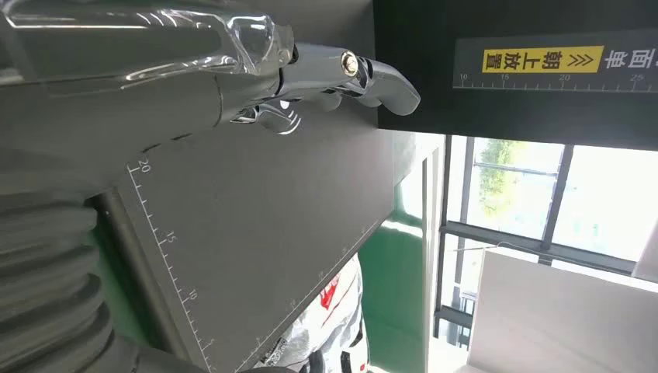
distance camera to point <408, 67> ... 378 millimetres.
